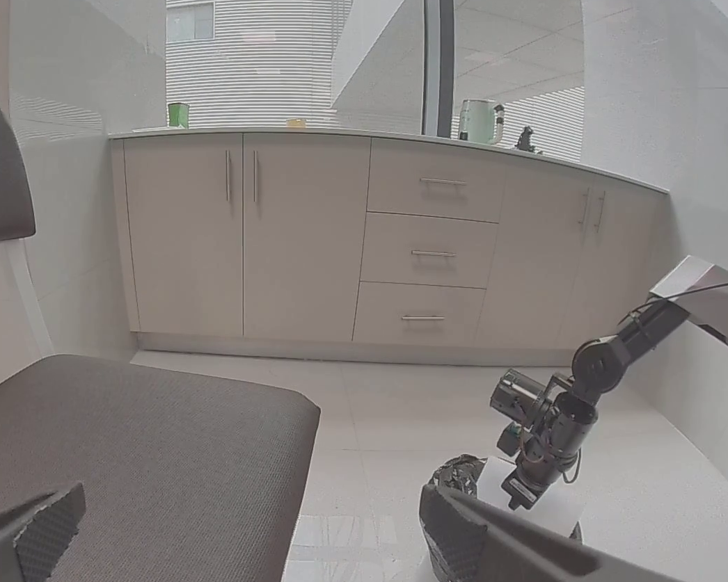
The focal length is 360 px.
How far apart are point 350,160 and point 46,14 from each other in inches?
34.08

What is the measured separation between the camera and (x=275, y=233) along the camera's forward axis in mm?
1068

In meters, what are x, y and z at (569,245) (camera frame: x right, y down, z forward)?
(0.742, -0.164, 1.273)

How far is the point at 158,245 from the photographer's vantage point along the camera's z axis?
1.00 metres

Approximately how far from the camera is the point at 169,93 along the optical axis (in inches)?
51.15

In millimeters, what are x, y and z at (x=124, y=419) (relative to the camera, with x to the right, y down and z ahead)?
(-216, 122, 270)

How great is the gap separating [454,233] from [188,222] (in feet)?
2.73

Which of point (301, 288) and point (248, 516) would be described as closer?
point (248, 516)

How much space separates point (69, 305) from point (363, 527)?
87.2cm

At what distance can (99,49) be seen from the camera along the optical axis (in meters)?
0.70

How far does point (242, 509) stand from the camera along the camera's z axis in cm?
22.3

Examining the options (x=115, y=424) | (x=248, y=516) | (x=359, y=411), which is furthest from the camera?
(x=359, y=411)

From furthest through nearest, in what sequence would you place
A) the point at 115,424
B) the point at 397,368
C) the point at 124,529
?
the point at 397,368, the point at 115,424, the point at 124,529

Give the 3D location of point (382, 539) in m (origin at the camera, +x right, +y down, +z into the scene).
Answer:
(0.067, 0.505, 0.666)

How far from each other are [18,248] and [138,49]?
42.15 inches

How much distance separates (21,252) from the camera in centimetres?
31.2

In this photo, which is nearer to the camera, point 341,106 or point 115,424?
point 115,424

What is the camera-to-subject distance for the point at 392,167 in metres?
1.07

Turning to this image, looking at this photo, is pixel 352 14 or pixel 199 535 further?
pixel 352 14

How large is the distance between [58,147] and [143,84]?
0.60 meters

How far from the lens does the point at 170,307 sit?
107.5 centimetres

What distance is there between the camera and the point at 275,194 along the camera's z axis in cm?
102.9

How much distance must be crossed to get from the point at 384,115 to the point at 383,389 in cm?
113.3
